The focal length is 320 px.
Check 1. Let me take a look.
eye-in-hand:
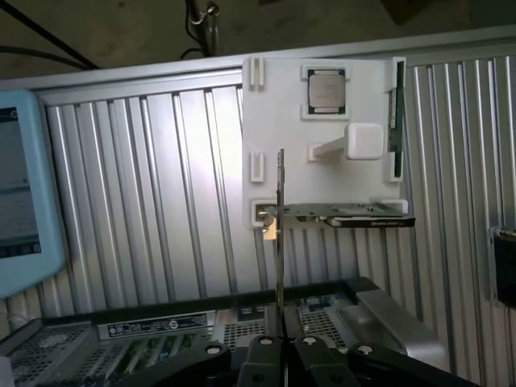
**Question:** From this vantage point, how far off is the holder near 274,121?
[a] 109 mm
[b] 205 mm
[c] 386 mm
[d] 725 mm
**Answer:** c

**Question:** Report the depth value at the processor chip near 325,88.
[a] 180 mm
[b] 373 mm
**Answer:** b

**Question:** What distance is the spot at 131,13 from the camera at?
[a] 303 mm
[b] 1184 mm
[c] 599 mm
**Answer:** b

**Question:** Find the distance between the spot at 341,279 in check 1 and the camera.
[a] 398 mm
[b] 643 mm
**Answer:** a

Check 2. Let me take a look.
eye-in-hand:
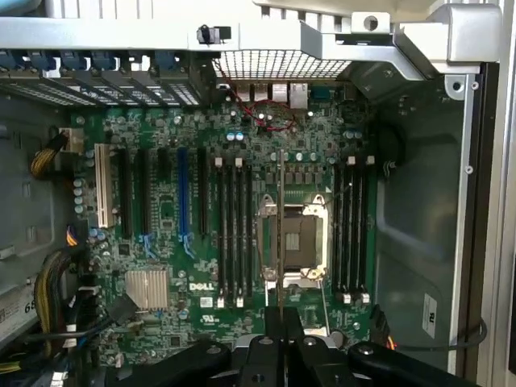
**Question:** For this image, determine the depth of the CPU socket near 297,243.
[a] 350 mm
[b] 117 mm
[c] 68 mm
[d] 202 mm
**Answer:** a

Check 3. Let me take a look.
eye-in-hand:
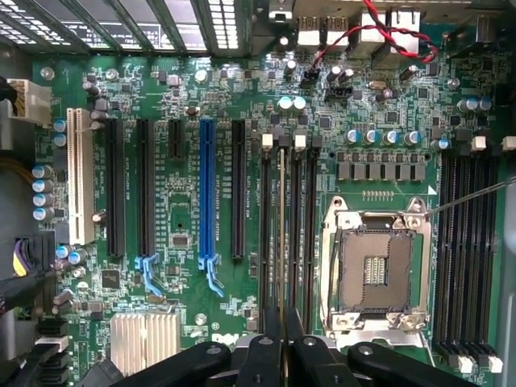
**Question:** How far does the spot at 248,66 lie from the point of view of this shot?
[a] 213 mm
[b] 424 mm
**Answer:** a

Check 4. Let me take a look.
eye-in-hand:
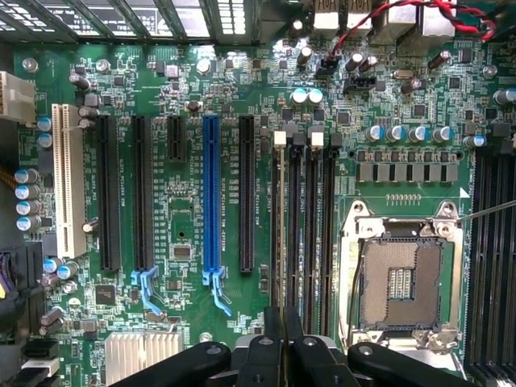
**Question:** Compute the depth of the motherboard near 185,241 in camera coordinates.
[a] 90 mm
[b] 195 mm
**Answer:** b

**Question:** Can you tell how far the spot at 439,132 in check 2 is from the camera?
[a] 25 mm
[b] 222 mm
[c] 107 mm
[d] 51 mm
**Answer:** b

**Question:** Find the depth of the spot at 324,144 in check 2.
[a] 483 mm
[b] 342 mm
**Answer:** b

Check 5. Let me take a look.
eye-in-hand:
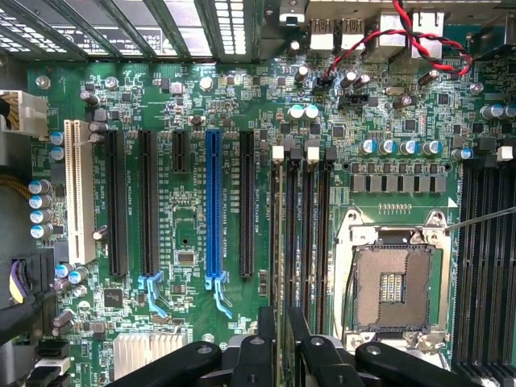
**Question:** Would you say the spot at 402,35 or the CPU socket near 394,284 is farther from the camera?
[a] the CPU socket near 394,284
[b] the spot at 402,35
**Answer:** a

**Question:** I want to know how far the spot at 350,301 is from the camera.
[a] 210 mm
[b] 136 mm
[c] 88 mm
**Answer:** a

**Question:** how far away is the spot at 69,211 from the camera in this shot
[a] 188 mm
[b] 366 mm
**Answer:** a

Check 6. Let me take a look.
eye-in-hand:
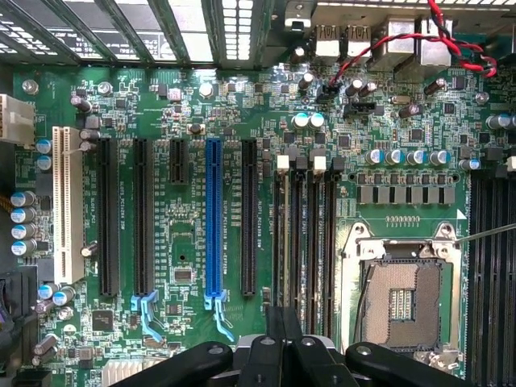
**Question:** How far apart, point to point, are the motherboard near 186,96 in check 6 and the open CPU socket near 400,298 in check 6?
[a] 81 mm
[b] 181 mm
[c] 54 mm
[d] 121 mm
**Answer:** b

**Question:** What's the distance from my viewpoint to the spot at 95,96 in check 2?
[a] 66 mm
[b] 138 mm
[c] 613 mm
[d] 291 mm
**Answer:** d

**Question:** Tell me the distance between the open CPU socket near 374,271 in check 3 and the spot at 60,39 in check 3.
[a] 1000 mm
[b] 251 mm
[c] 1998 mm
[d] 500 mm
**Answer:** b

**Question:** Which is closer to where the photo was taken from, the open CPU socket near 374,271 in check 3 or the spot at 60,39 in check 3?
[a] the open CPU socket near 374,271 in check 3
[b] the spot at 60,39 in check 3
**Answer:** b

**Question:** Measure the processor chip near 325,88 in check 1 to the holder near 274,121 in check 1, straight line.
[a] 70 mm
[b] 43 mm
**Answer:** a

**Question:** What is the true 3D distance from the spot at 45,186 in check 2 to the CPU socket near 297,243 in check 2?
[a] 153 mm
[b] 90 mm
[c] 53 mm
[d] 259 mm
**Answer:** d

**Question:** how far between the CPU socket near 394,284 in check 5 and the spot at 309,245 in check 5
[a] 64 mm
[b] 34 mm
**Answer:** a

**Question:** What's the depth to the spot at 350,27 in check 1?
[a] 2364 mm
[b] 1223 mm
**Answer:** b

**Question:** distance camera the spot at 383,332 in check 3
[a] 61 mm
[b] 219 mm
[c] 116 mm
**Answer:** b

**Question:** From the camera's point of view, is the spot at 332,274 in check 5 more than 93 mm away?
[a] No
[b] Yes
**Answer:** b

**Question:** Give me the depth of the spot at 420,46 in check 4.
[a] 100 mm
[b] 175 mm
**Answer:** b

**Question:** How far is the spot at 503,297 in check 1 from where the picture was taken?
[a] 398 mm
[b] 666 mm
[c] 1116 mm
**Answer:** a

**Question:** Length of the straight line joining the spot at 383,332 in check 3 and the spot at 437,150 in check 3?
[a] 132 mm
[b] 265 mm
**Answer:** a

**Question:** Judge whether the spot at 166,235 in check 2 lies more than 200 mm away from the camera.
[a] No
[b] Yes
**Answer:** b

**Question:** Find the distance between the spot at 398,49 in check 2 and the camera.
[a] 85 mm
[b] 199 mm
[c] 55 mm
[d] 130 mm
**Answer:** b

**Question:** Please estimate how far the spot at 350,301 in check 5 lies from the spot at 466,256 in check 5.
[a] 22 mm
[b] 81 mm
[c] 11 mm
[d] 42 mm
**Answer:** b

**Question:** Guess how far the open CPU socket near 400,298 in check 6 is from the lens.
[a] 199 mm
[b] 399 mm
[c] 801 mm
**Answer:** a

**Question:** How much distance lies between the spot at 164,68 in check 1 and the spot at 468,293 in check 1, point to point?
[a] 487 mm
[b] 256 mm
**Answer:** a

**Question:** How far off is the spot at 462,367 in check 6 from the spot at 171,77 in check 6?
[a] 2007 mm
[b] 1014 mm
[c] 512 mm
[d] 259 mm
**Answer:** d

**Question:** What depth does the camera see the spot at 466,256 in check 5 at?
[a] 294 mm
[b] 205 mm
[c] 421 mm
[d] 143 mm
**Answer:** b

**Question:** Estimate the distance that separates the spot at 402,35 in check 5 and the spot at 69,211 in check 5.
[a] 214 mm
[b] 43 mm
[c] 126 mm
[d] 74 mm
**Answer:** a

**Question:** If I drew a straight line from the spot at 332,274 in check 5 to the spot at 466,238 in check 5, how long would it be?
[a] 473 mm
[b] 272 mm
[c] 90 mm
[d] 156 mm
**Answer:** c

